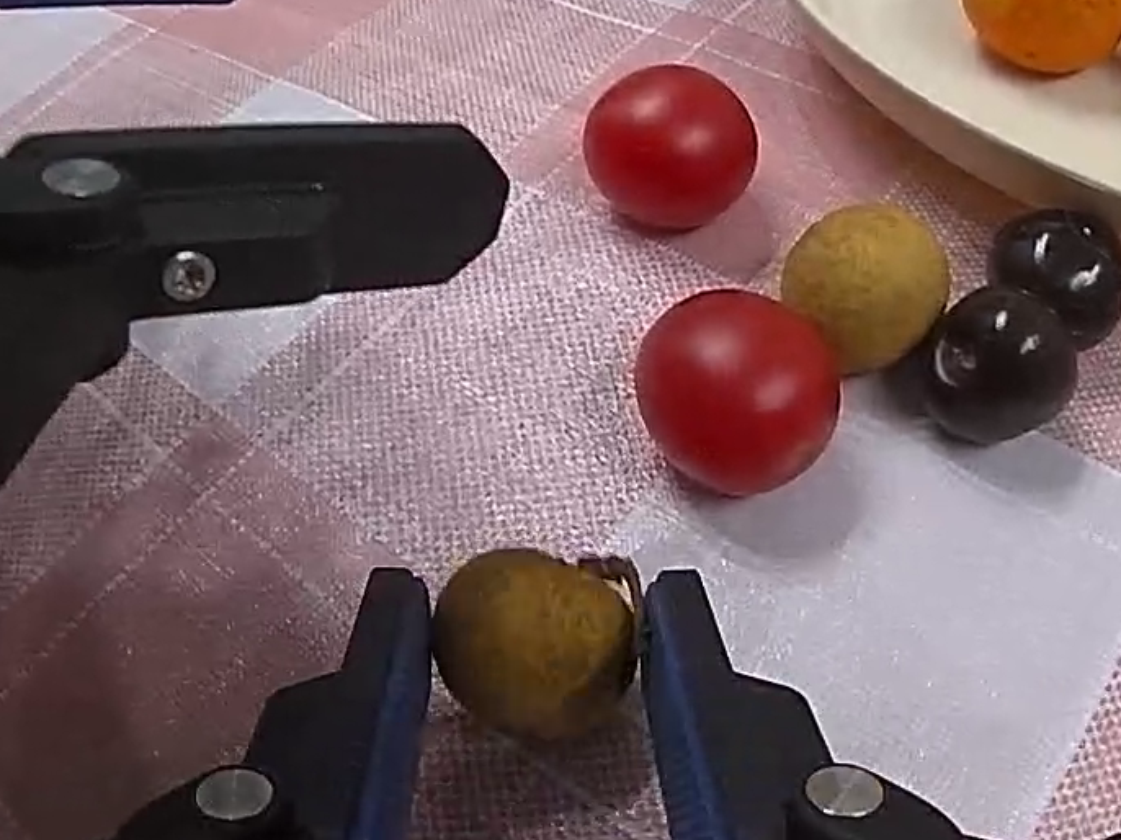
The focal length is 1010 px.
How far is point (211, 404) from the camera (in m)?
0.17
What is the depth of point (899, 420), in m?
0.15
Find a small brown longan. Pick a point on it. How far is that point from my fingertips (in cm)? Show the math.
Where the fingertips would meet: at (536, 640), depth ≈ 12.9 cm
Small brown longan: at (538, 643), depth ≈ 11.2 cm
Ahead = object depth - fingertip depth = 11.2 - 12.9 = -1.7 cm
Right of the fingertips ≈ 0.0 cm
Down from the fingertips ≈ -0.4 cm
Straight-line distance = √(ahead² + right² + down²) = √((-1.7)² + 0.0² + (-0.4)²) = 1.7 cm
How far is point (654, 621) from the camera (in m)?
0.11
